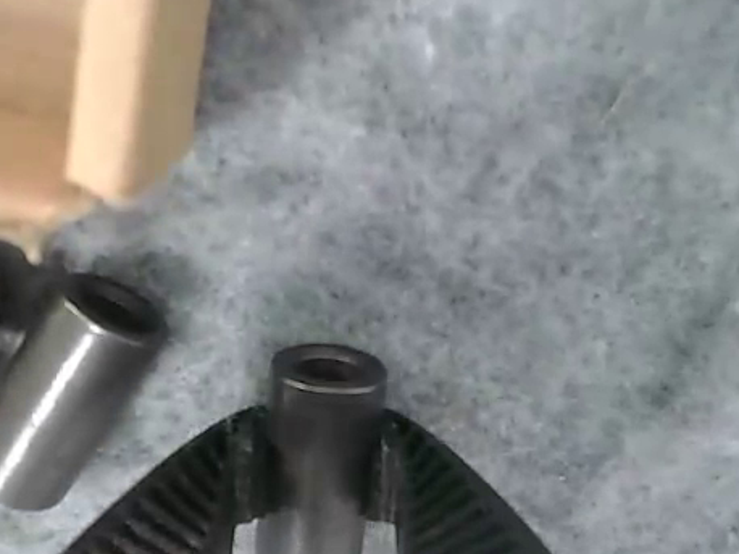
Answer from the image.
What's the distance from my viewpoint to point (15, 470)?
about 10.5 centimeters
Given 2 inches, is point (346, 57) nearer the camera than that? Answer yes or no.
no
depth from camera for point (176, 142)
about 8.3 centimeters
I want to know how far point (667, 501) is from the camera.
about 12.7 centimeters
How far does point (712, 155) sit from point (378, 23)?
about 5.5 centimeters
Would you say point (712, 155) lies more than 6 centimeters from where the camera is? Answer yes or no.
yes
